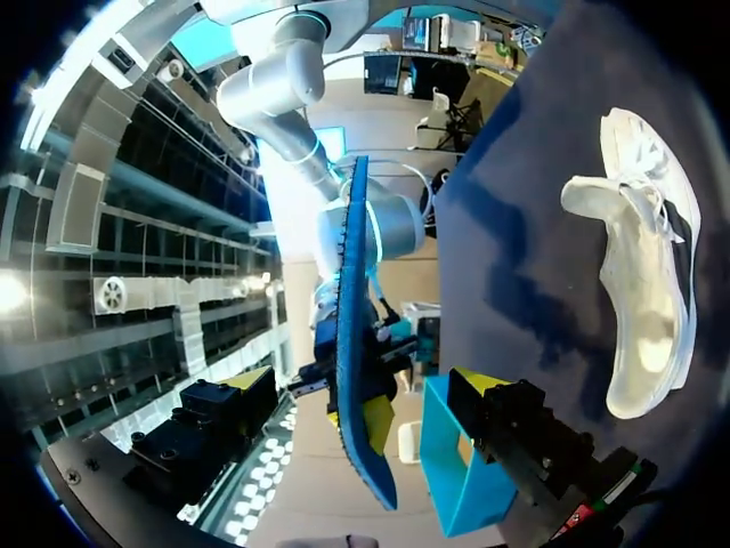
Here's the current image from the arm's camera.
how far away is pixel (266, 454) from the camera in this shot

4748 millimeters

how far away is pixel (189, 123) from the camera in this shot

3551 millimeters

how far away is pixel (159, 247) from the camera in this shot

3558 millimeters

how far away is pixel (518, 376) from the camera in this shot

384 millimeters

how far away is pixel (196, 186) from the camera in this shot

4212 millimeters

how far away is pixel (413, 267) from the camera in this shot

2331 millimeters

